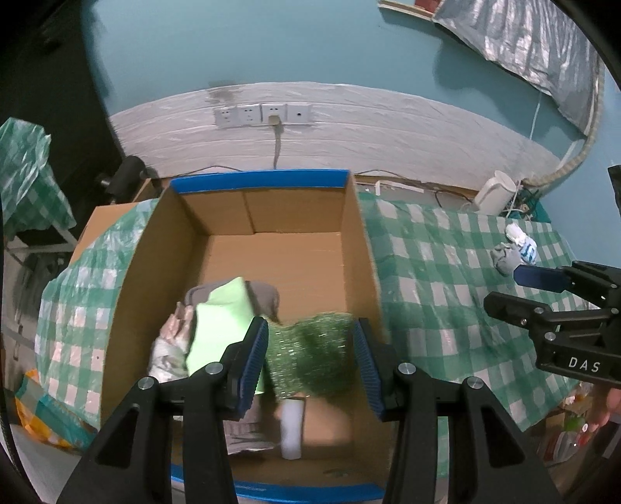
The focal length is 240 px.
Would you say the lime cloth at pixel (221,333) or the grey cloth at pixel (268,299) is farther from the camera? -> The grey cloth
Would you say the box at pixel (272,217) or the spot at pixel (119,370) is farther from the camera? -> The box at pixel (272,217)
Would you say the spot at pixel (196,117) or the spot at pixel (434,350) is farther from the camera? -> The spot at pixel (196,117)
Would you say the spot at pixel (417,336) or the spot at pixel (186,96) is farther from the camera? -> The spot at pixel (186,96)
Would you say the spot at pixel (396,148) or the spot at pixel (279,394) is farther from the camera? -> The spot at pixel (396,148)
What's the length of the vector from the grey cloth at pixel (268,299) to the box at pixel (272,217)? Use millimetres. -> Roughly 112 mm
How far do you reckon the spot at pixel (119,370) is from the lime cloth at pixel (221,333)? Use millimetres. -> Roughly 111 mm
